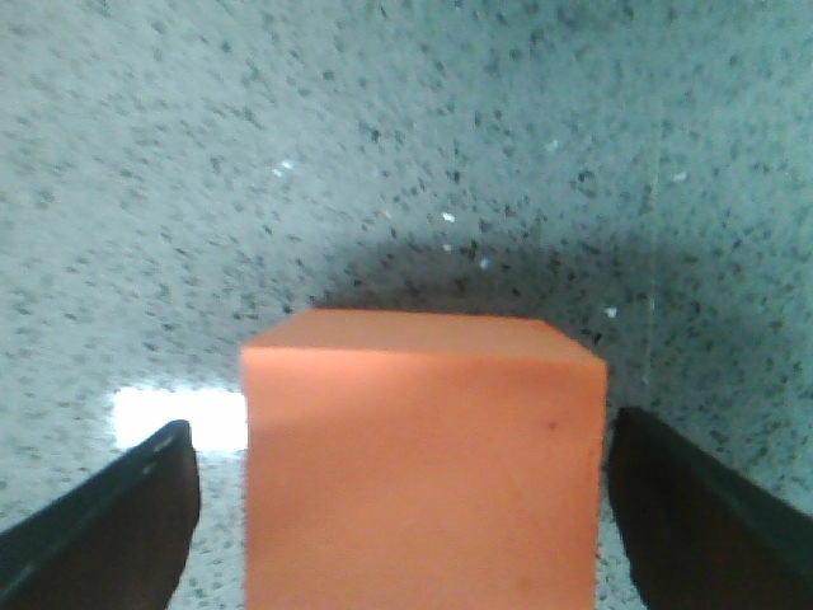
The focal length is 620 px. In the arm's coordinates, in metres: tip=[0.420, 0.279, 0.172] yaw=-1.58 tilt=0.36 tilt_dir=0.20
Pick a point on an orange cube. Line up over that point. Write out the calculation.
Orange cube: pixel (424, 445)
Spot straight below the gripper: (418, 462)
Gap right in the picture ≈ 0.002 m
Gap up in the picture ≈ 0.006 m
Picture right, in the arm's axes = (cos(yaw), sin(yaw)) = (cos(-1.58), sin(-1.58)) = (-0.009, -1.000)
Picture up, in the arm's axes = (-sin(yaw), cos(yaw)) = (1.000, -0.009)
Move = gap right × picture right + gap up × picture up = 0.002 × (-0.009, -1.000) + 0.006 × (1.000, -0.009) = (0.006, -0.002) m
Goal = tip + move = (0.420, 0.279) + (0.006, -0.002) = (0.426, 0.277) m
Distance to move = √(0.006² + (-0.002)²) = 0.006 m
Lined up to begin with (within 0.02 m)? 0.006 < 0.02, so yes
